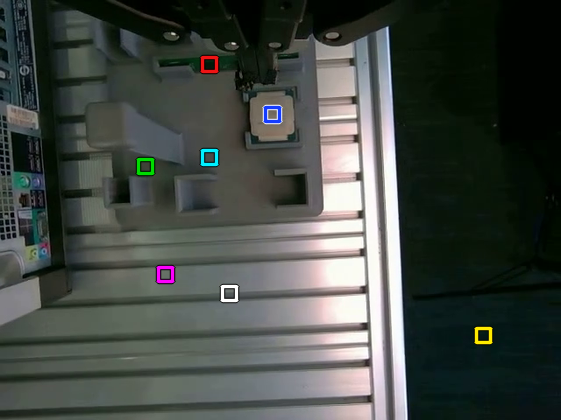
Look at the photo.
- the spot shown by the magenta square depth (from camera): 0.370 m
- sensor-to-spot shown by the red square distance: 0.342 m
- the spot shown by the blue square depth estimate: 0.341 m
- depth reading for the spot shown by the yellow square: 1.220 m
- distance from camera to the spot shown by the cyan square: 0.359 m
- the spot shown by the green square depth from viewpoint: 0.362 m
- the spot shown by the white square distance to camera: 0.369 m
